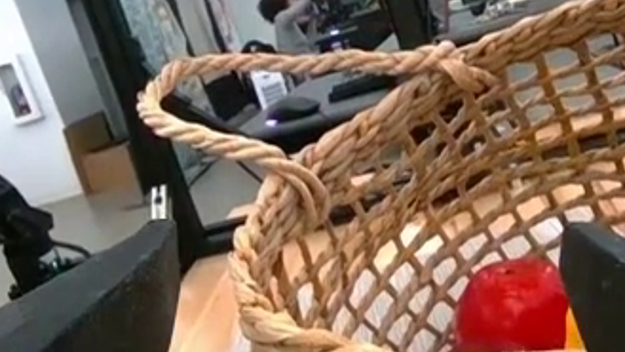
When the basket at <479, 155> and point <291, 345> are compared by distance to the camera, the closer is point <291, 345>.
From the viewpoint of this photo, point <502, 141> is 35.4 cm away.
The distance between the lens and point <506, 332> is 31.5 cm.
